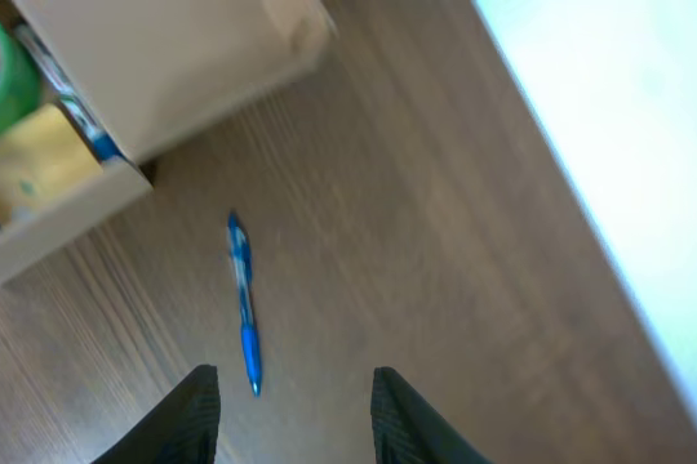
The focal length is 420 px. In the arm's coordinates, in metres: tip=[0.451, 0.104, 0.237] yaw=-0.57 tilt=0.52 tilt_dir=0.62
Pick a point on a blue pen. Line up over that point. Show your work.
Blue pen: at (242, 253)
Going straight down, the gripper lands at: (234, 288)
Offset right in the picture ≈ 0.006 m
Offset up in the picture ≈ 0.028 m
Picture right, in the arm's axes = (cos(yaw), sin(yaw)) = (cos(-0.57), sin(-0.57)) = (0.842, -0.540)
Picture up, in the arm's axes = (-sin(yaw), cos(yaw)) = (0.540, 0.842)
Move = offset right × picture right + offset up × picture up = 0.006 × (0.842, -0.540) + 0.028 × (0.540, 0.842) = (0.020, 0.020) m
Target = tip + move = (0.451, 0.104) + (0.020, 0.020) = (0.471, 0.124) m
Length of the move = √(0.020² + 0.020²) = 0.028 m
Lined up before the move (within 0.02 m)? 0.028 ≥ 0.02, so no
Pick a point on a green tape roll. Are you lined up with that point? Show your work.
Green tape roll: at (12, 101)
Going straight down, the gripper lands at: (234, 288)
Offset right in the picture ≈ -0.153 m
Offset up in the picture ≈ 0.130 m
Picture right, in the arm's axes = (cos(yaw), sin(yaw)) = (cos(-0.57), sin(-0.57)) = (0.842, -0.540)
Picture up, in the arm's axes = (-sin(yaw), cos(yaw)) = (0.540, 0.842)
Move = offset right × picture right + offset up × picture up = -0.153 × (0.842, -0.540) + 0.130 × (0.540, 0.842) = (-0.059, 0.192) m
Target = tip + move = (0.451, 0.104) + (-0.059, 0.192) = (0.392, 0.296) m
Length of the move = √((-0.059)² + 0.192²) = 0.201 m
Lined up (within 0.02 m)? 0.201 ≥ 0.02, so no
